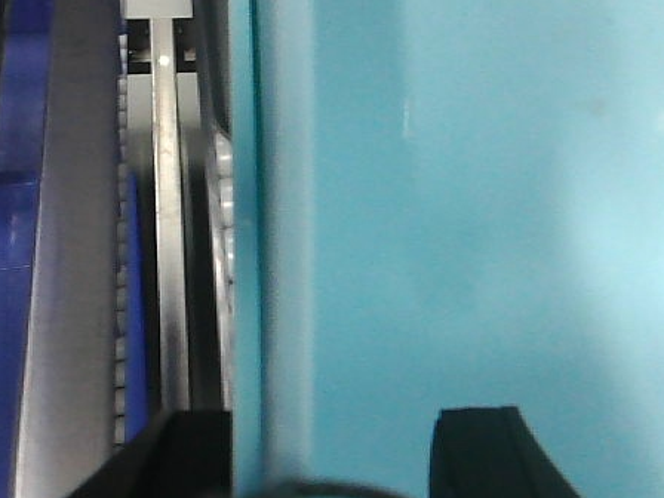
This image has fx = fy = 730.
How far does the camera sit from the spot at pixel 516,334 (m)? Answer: 0.189m
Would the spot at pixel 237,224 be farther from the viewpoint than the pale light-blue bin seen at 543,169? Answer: no
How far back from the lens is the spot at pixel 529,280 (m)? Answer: 0.191m
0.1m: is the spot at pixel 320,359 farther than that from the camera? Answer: yes
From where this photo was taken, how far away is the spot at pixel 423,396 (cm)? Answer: 19.0cm
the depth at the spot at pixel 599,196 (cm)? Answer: 19.1cm
